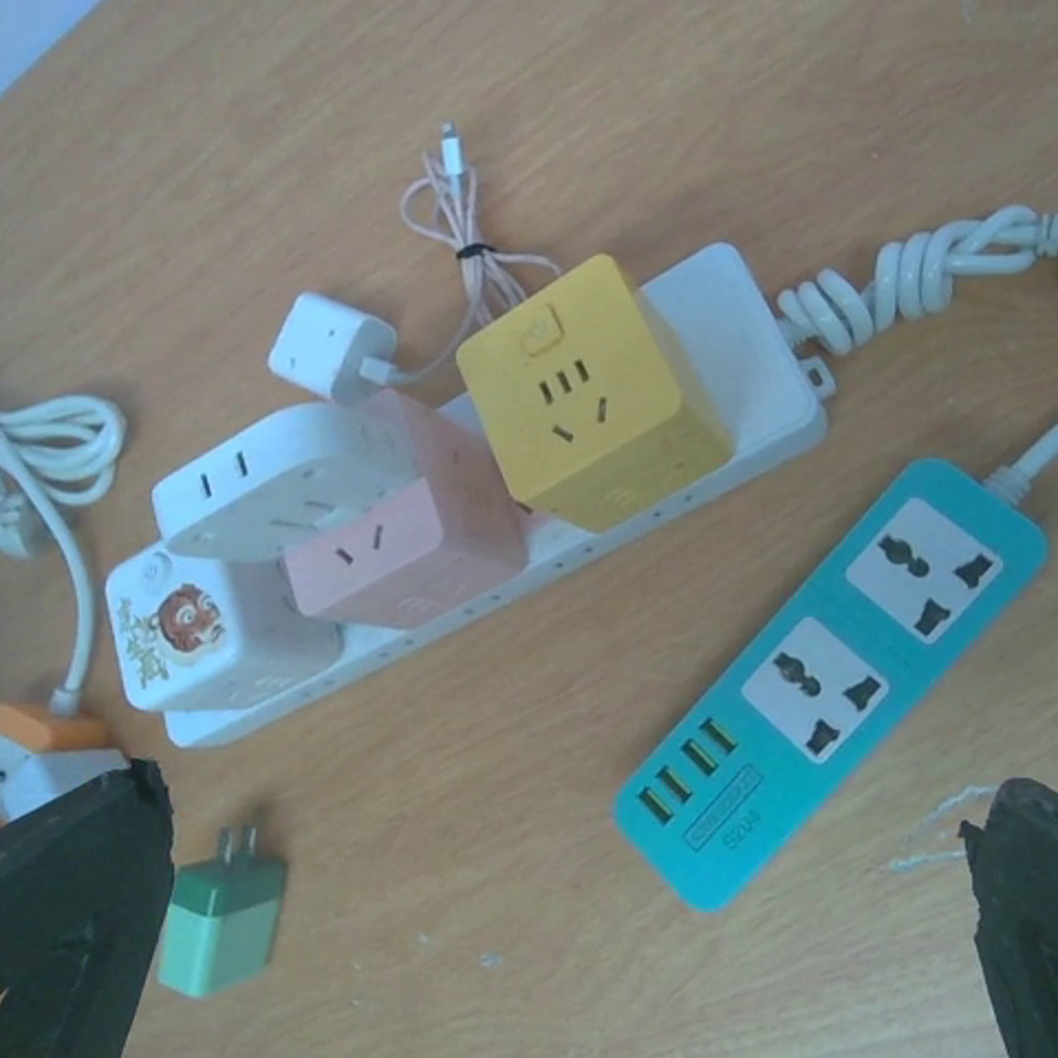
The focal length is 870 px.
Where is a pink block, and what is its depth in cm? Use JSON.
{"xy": [444, 541], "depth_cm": 26.5}
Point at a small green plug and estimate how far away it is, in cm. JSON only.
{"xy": [223, 915], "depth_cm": 33.4}
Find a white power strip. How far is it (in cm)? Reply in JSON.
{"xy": [713, 303], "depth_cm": 30.6}
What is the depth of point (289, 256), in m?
0.434
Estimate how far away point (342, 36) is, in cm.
44.8
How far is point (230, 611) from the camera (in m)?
0.293
